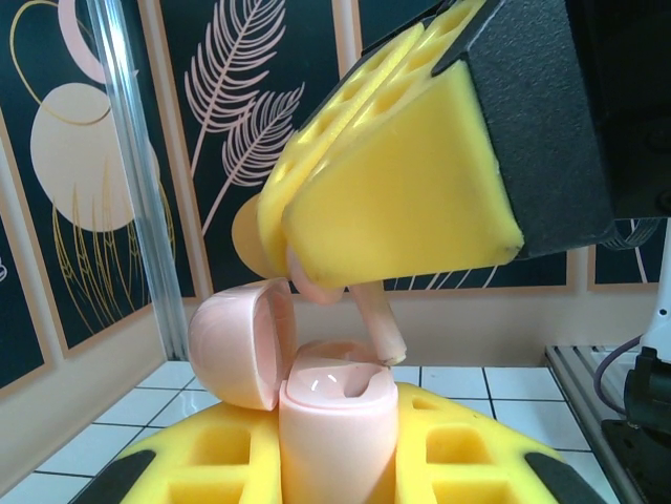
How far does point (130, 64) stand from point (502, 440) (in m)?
0.88

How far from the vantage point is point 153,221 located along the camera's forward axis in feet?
2.68

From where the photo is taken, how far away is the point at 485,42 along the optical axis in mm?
64

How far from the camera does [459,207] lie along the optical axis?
6.7 cm

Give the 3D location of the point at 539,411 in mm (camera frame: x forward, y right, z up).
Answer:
(557, 279, -212)

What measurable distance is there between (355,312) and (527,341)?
1.015 ft

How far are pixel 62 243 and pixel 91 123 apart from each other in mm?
220

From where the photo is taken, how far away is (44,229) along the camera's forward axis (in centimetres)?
61.9

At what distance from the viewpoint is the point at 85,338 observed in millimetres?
680

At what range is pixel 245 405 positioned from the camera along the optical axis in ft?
0.27

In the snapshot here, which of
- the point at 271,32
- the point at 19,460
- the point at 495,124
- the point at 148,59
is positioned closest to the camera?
the point at 495,124

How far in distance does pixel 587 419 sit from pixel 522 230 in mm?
582

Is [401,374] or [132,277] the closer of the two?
[401,374]

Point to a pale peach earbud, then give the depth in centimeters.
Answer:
[375, 315], 7.9 centimeters

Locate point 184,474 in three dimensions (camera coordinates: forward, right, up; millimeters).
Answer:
(67, -24, -36)

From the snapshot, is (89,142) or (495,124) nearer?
(495,124)

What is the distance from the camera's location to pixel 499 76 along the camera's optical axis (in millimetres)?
65

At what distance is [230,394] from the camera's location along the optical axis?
80 millimetres

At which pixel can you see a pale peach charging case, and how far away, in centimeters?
(338, 419), 6.9 centimeters
